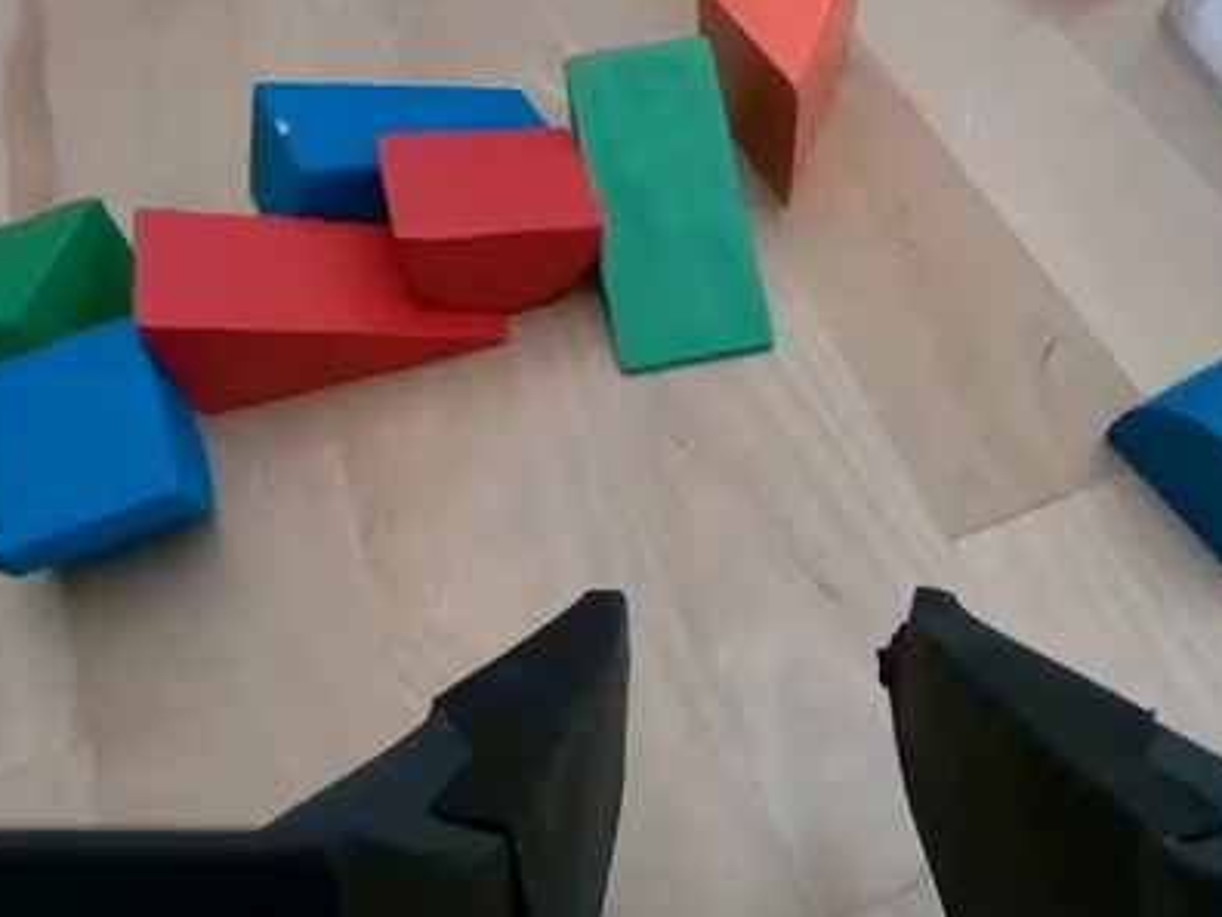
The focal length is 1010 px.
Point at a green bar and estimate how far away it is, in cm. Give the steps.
Pixel: (680, 260)
Edges: (635, 47), (697, 359)
Size in the image = √((697 - 635)² + (359 - 47)²) = 318 px
Actual size ≈ 6.5 cm
Distance = focal length × actual size / size in the image = 1010 × 6.5 / 318 = 20.6 cm
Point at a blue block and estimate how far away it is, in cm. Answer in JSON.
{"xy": [84, 421], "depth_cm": 16.2}
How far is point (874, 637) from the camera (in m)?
0.16
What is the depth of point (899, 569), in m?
0.17
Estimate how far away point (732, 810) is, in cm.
14.9
